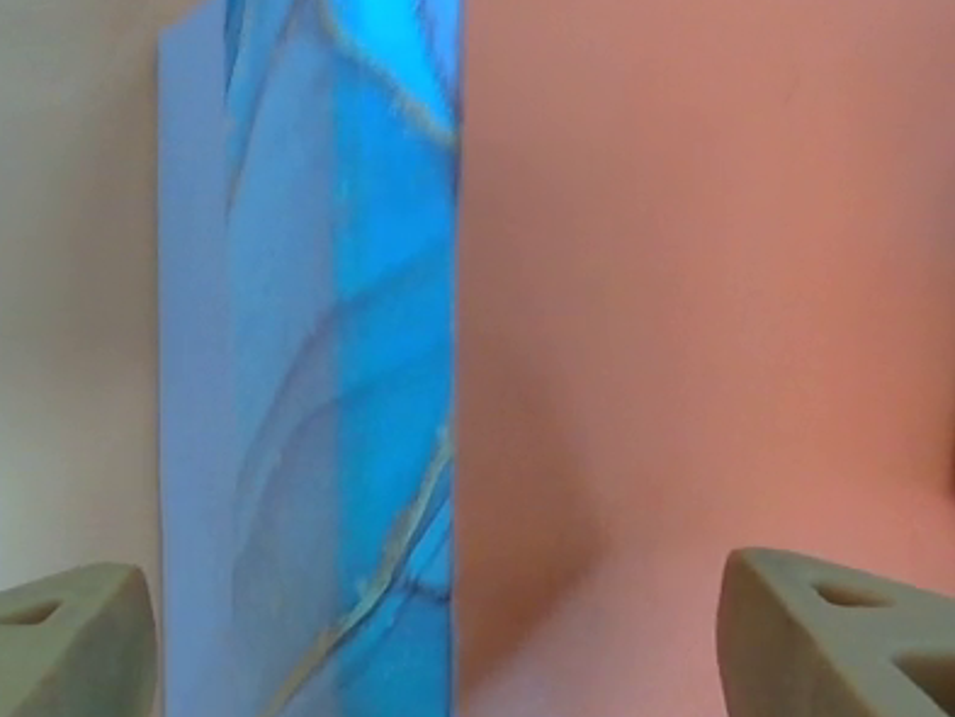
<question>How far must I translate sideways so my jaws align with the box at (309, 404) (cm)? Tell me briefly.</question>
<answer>Close to 1.1 centimetres left.</answer>
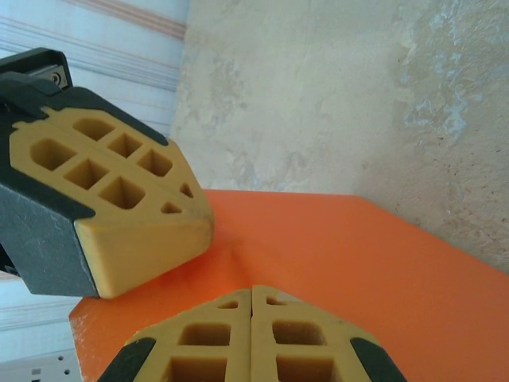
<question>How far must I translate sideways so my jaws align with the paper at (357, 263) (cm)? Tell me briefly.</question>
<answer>Close to 4.4 centimetres right.</answer>
